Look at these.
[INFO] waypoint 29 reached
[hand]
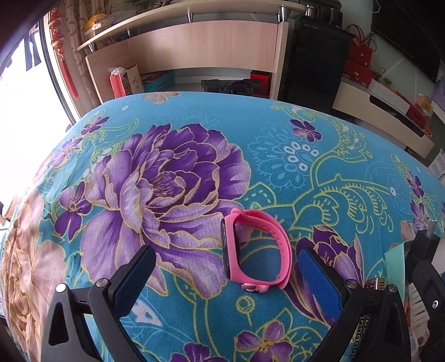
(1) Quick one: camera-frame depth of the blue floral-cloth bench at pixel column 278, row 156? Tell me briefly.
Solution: It's roughly 0.177m from the lens.
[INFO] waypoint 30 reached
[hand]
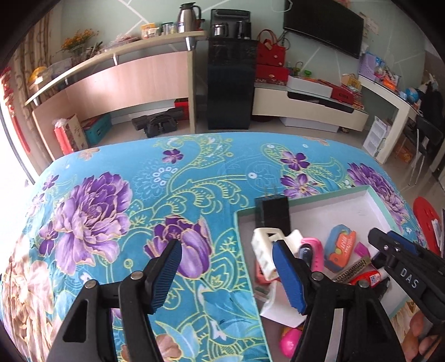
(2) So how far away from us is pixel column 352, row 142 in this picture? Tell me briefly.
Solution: The depth is 1.354m.
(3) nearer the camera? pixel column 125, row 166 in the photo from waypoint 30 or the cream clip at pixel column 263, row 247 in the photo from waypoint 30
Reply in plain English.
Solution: Looks like the cream clip at pixel column 263, row 247 in the photo from waypoint 30.
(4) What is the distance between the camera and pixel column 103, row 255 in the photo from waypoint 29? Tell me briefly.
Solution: It's roughly 0.118m from the lens.
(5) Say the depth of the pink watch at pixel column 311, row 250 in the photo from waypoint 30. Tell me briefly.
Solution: 0.135m from the camera.
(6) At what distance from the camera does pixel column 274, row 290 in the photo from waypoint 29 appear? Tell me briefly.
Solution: Maybe 0.110m.
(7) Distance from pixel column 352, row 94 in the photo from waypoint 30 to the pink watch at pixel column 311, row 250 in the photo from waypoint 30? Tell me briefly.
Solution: It comes to 1.936m.
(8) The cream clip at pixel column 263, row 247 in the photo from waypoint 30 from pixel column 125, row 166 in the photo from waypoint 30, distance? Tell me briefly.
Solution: 0.302m
